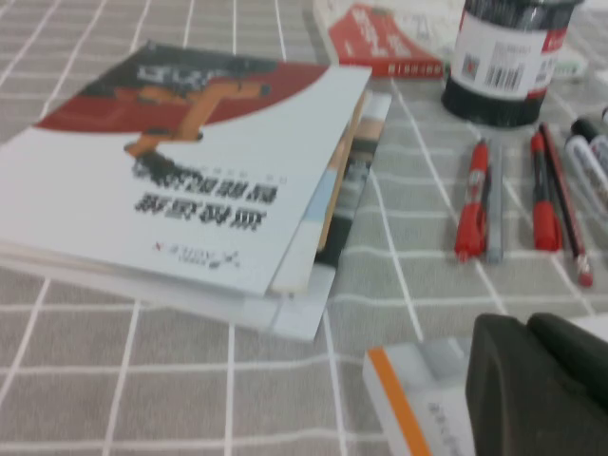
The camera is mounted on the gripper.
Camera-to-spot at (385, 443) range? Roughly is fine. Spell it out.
Twenty-four centimetres

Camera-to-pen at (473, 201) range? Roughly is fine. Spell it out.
Thirty-seven centimetres

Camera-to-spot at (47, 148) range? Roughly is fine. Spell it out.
Thirty-eight centimetres

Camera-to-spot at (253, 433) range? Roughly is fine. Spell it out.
Twenty-four centimetres

